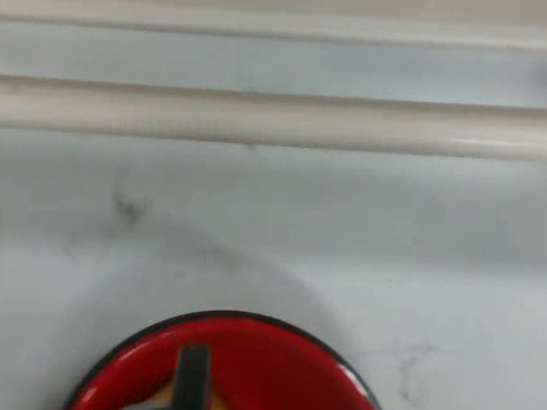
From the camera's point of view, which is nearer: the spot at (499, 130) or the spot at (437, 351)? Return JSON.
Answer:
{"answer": "spot at (499, 130)"}
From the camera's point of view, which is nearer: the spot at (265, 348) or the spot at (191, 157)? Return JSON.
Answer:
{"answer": "spot at (265, 348)"}
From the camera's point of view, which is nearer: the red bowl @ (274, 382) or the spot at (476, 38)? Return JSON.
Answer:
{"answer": "spot at (476, 38)"}
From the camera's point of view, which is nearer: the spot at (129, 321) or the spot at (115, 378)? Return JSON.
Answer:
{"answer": "spot at (115, 378)"}
